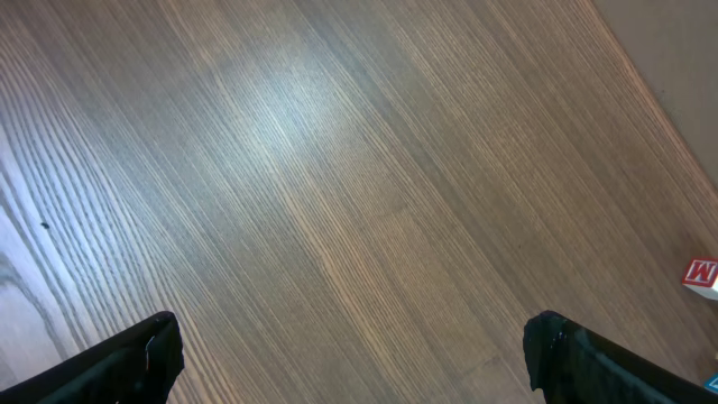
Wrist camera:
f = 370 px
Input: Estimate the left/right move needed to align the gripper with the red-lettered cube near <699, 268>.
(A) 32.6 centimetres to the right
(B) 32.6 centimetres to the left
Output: (A) 32.6 centimetres to the right
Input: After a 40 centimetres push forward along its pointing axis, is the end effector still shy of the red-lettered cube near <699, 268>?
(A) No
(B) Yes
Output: (A) No
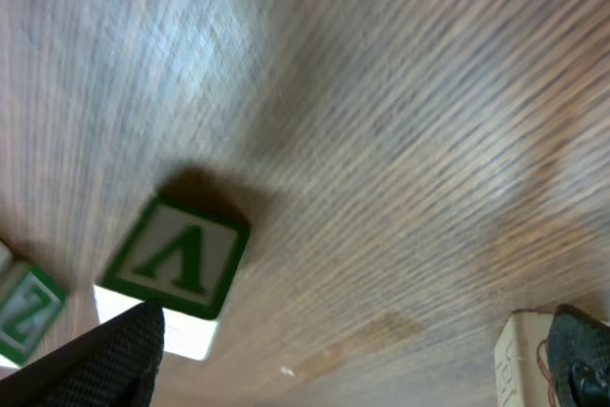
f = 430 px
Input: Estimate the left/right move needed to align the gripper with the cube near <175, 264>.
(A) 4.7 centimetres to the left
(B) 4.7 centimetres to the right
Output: (A) 4.7 centimetres to the left
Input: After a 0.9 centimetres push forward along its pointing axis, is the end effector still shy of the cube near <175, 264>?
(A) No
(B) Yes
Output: (B) Yes
